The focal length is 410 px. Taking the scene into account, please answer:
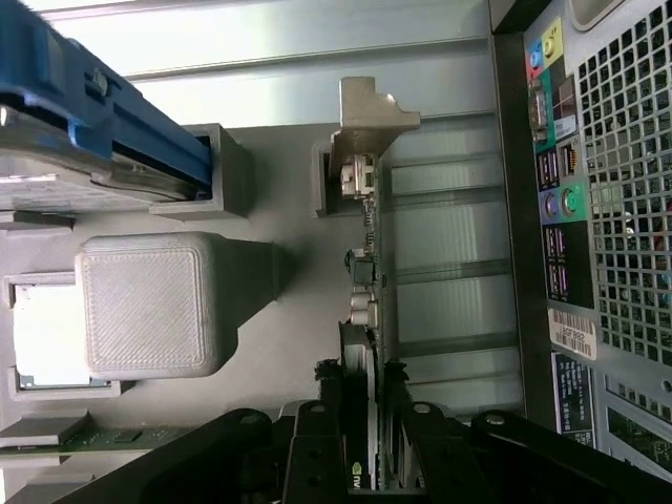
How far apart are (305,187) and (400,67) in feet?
0.267

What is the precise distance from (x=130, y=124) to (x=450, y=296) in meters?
0.171

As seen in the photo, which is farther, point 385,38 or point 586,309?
point 385,38

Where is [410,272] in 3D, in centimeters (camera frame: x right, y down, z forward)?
(4.0, 0.8, 22.2)

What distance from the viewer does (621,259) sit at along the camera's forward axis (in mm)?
150

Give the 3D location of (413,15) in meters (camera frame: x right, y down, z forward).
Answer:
(0.041, -0.128, 0.217)

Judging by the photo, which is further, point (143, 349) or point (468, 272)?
point (468, 272)

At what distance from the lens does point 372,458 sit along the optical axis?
0.436 ft

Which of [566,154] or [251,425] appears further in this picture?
[566,154]

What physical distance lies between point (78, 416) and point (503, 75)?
0.922 feet

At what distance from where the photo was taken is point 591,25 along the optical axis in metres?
0.154

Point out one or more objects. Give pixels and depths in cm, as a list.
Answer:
- metal bracket [370, 110]: 11.9 cm

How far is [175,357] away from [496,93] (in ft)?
0.657

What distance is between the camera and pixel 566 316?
7.43 inches

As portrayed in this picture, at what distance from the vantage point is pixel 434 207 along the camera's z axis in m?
0.220

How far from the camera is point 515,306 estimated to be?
0.219 metres

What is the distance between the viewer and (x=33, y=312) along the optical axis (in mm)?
204

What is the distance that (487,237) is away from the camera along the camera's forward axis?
21.9 cm
